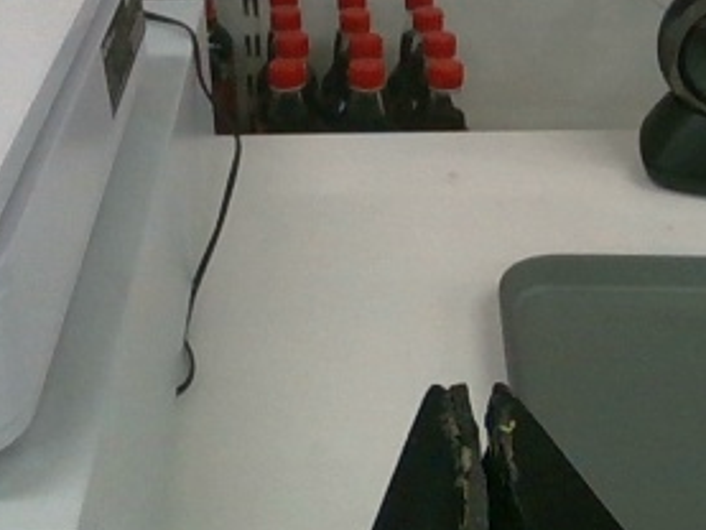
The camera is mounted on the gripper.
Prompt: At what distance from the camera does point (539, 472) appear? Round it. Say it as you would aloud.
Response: Three inches

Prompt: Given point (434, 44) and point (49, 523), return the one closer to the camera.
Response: Point (49, 523)

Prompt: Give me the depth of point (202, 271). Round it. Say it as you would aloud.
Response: Twenty-two inches

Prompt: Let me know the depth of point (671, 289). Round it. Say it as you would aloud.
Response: Twenty-two inches

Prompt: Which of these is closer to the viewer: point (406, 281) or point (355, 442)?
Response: Point (355, 442)

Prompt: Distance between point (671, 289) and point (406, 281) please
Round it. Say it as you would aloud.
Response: Six inches

